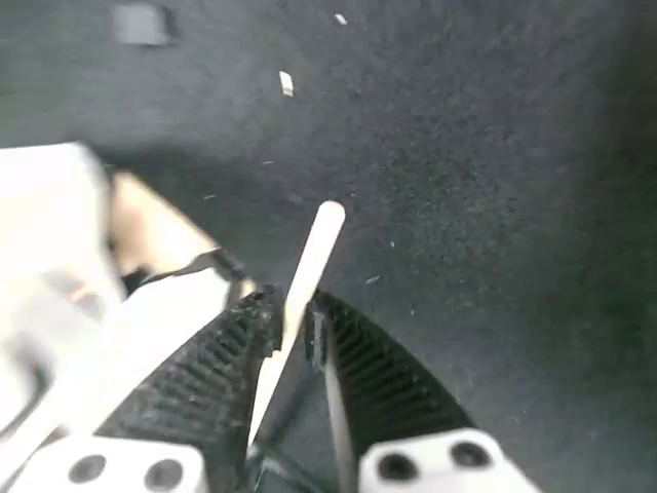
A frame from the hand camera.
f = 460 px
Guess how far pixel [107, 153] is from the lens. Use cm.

Pixel [107, 153] sits about 14 centimetres away.

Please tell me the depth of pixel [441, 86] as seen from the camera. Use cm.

Maybe 13 centimetres.

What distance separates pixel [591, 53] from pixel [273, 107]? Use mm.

I'd say 89 millimetres.

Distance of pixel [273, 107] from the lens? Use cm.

Looks like 13 centimetres.

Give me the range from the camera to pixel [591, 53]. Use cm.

Around 13 centimetres.

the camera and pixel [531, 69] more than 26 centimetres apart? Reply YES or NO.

NO

